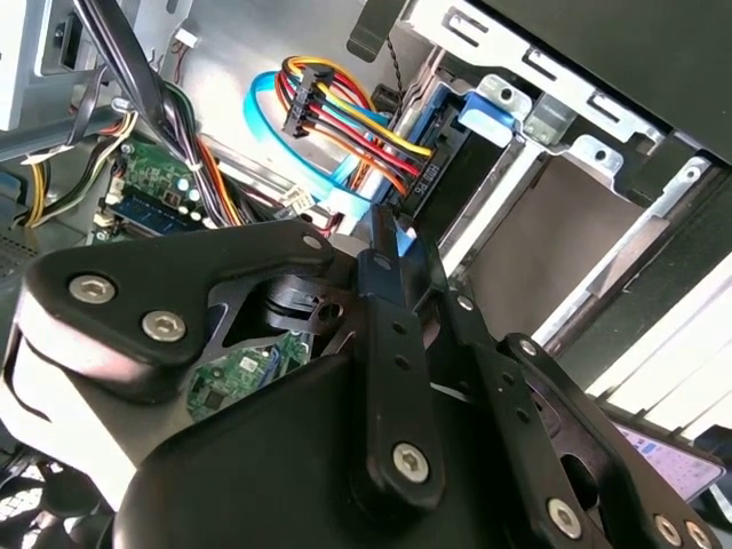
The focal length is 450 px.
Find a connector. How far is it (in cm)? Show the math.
Pixel: (309, 96)
Endpoints: (294, 136), (321, 66)
Span in pixels = sqrt((321 - 294)^2 + (136 - 66)^2) = 75 px
True span: about 2.5 cm
Depth = focal length * true span / span in pixels = 450 * 2.5 / 75 = 15.0 cm
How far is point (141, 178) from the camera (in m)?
0.310
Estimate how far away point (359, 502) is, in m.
0.062
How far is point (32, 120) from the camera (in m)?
0.210
